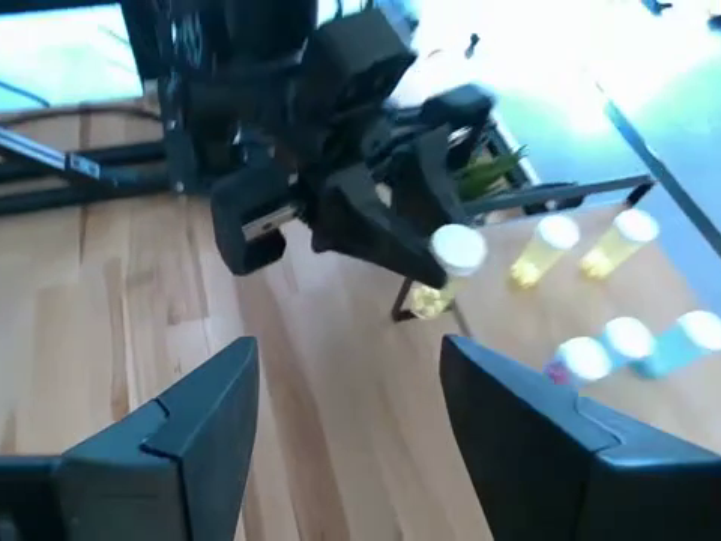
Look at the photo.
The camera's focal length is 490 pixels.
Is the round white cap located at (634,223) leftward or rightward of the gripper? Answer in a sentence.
Measured against the claw, the round white cap located at (634,223) lies right.
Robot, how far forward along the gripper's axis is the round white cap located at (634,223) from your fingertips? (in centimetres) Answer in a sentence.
In the pointing direction, the distance still to close between the jaws and the round white cap located at (634,223) is 24.0 cm.
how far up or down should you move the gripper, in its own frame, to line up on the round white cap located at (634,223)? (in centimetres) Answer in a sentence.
The gripper's vertical error to the round white cap located at (634,223), expressed in its own frame, is 3.4 cm down.
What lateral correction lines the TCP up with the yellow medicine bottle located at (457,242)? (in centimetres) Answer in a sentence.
The left/right displacement of the yellow medicine bottle located at (457,242) relative to the tool tip is 6.7 cm right.
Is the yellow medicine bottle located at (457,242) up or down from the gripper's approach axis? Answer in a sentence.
In the gripper's frame, pointing straight at the yellow medicine bottle located at (457,242) requires the gripper to move down.
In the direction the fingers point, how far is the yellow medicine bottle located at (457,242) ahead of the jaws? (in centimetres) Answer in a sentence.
The yellow medicine bottle located at (457,242) lies ahead of the gripper tips, along the gripper axis, by 15.6 cm.
